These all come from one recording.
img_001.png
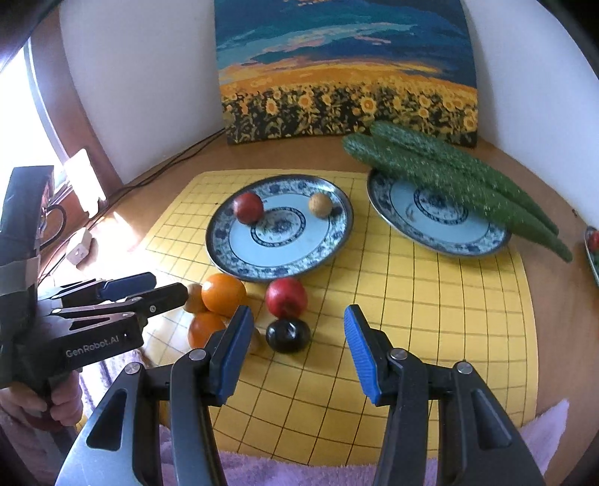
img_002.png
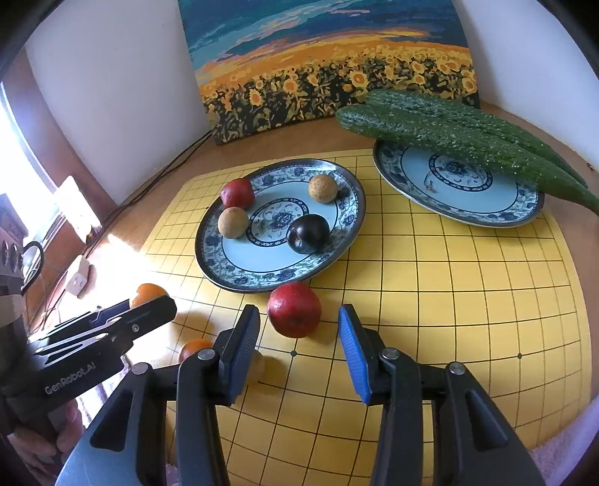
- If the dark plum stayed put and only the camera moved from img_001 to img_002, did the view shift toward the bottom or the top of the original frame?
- the bottom
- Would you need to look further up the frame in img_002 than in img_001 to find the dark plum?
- yes
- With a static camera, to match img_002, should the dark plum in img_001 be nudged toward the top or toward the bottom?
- toward the top
